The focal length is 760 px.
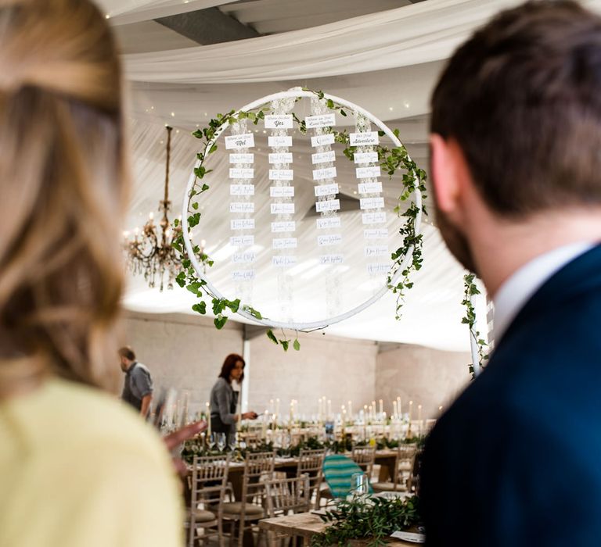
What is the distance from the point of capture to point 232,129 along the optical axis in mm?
3357

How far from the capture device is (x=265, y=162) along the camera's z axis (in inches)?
245

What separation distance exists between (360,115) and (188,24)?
7.16 feet

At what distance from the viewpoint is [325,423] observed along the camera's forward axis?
11648 mm

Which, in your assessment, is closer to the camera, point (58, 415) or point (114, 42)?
point (58, 415)

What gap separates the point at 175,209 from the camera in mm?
8180

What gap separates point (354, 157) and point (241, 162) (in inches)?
19.9

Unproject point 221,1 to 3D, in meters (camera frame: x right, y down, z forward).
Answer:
(-0.35, -1.21, 3.39)

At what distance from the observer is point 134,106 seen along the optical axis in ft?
16.1

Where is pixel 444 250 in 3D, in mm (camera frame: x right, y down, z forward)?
(1794, -288, 9508)

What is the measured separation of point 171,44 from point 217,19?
396 millimetres

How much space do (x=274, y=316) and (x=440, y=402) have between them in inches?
336

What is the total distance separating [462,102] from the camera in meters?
0.85

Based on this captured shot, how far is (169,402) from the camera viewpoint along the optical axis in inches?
196

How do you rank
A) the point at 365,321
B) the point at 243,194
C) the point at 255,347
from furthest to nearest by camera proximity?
the point at 255,347, the point at 365,321, the point at 243,194

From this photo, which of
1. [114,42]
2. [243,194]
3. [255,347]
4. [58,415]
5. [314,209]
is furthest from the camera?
[255,347]

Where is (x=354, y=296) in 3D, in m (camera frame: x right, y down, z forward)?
(0.76, 0.33, 10.77)

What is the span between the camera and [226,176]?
7.48 meters

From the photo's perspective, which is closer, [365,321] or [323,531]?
[323,531]

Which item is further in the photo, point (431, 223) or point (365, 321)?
point (365, 321)

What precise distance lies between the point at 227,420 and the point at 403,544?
4.23 metres

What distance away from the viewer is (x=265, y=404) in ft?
53.2

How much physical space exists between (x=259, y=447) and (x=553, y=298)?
679 cm
